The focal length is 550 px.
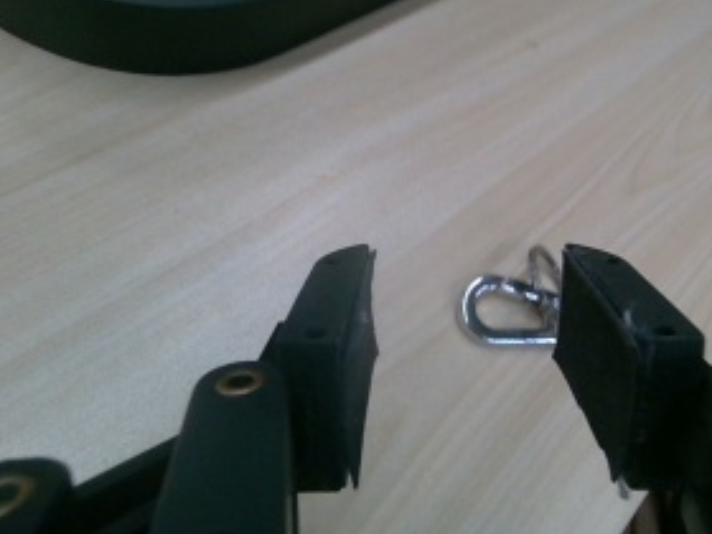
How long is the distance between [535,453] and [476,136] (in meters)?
0.12

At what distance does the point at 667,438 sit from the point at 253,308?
12.2 centimetres

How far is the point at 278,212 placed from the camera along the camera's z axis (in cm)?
18.3

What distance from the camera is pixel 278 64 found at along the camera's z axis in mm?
207

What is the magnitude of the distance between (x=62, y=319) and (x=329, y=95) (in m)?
0.12

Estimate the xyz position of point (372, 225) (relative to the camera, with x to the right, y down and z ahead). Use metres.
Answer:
(0.006, -0.014, 0.189)

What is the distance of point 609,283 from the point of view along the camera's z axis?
0.08 meters

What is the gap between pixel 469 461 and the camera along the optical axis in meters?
0.16

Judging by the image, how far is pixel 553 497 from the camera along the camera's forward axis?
16.3cm

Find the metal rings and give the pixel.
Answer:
(507, 308)

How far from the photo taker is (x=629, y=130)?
235 millimetres

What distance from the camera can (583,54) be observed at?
249mm

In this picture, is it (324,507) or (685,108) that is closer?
(324,507)

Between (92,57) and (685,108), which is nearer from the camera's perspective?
(92,57)

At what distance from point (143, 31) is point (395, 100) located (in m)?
0.09

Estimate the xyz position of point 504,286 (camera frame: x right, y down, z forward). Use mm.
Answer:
(51, 7, 184)

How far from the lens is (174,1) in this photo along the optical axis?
0.17m

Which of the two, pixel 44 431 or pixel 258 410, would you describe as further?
pixel 44 431
